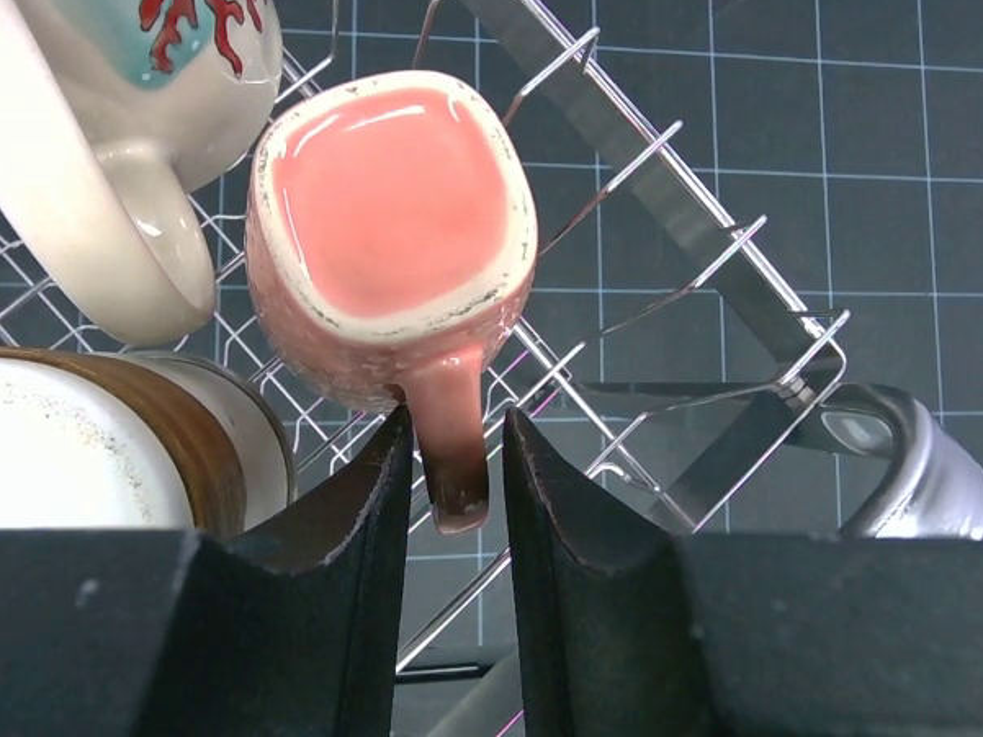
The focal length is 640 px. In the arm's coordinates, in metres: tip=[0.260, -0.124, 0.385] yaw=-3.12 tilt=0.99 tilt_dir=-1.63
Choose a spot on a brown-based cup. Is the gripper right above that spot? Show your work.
Brown-based cup: at (94, 445)
Going straight down, the gripper lands at: (456, 427)
Error right in the image ≈ -0.061 m
Error up in the image ≈ -0.003 m
Image right, in the arm's axes = (cos(yaw), sin(yaw)) = (cos(-3.12), sin(-3.12)) = (-1.000, -0.022)
Image up, in the arm's axes = (-sin(yaw), cos(yaw)) = (0.022, -1.000)
Move = error right * image right + error up * image up = -0.061 * (-1.000, -0.022) + (-0.003) * (0.022, -1.000) = (0.061, 0.004) m
Target = tip + move = (0.260, -0.124) + (0.061, 0.004) = (0.321, -0.120) m
Length of the move = sqrt(0.061^2 + 0.004^2) = 0.061 m
Lined up (within 0.02 m)? 0.061 >= 0.02, so no
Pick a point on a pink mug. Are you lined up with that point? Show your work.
Pink mug: at (386, 231)
Going straight down, the gripper lands at: (456, 427)
Error right in the image ≈ -0.017 m
Error up in the image ≈ 0.031 m
Image right, in the arm's axes = (cos(yaw), sin(yaw)) = (cos(-3.12), sin(-3.12)) = (-1.000, -0.022)
Image up, in the arm's axes = (-sin(yaw), cos(yaw)) = (0.022, -1.000)
Move = error right * image right + error up * image up = -0.017 * (-1.000, -0.022) + 0.031 * (0.022, -1.000) = (0.018, -0.031) m
Target = tip + move = (0.260, -0.124) + (0.018, -0.031) = (0.278, -0.155) m
Length of the move = sqrt(0.018^2 + (-0.031)^2) = 0.036 m
Lined up (within 0.02 m)? 0.036 >= 0.02, so no
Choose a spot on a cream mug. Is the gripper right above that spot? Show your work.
Cream mug: at (94, 116)
Going straight down, the gripper lands at: (456, 427)
Error right in the image ≈ -0.076 m
Error up in the image ≈ 0.062 m
Image right, in the arm's axes = (cos(yaw), sin(yaw)) = (cos(-3.12), sin(-3.12)) = (-1.000, -0.022)
Image up, in the arm's axes = (-sin(yaw), cos(yaw)) = (0.022, -1.000)
Move = error right * image right + error up * image up = -0.076 * (-1.000, -0.022) + 0.062 * (0.022, -1.000) = (0.077, -0.060) m
Target = tip + move = (0.260, -0.124) + (0.077, -0.060) = (0.337, -0.184) m
Length of the move = sqrt(0.077^2 + (-0.060)^2) = 0.098 m
Lined up (within 0.02 m)? 0.098 >= 0.02, so no
